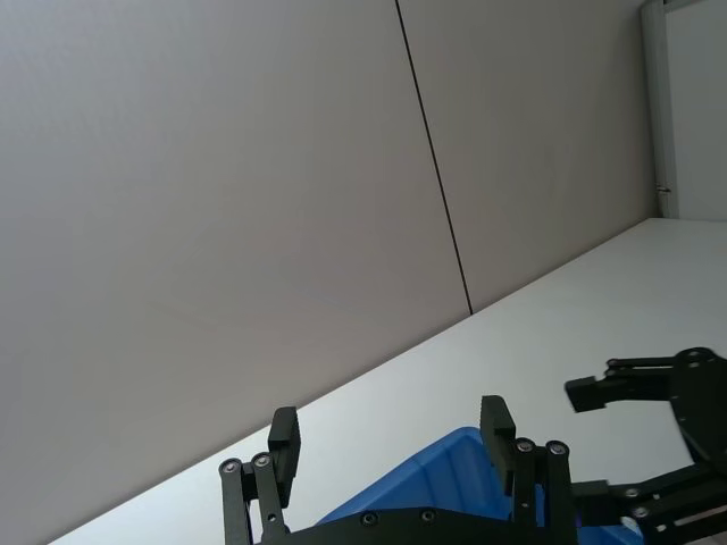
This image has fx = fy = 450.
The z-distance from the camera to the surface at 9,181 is 0.383 meters.
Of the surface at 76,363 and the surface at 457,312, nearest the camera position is the surface at 76,363.
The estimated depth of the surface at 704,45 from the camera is 0.623 meters.
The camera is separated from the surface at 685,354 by 0.226 meters.
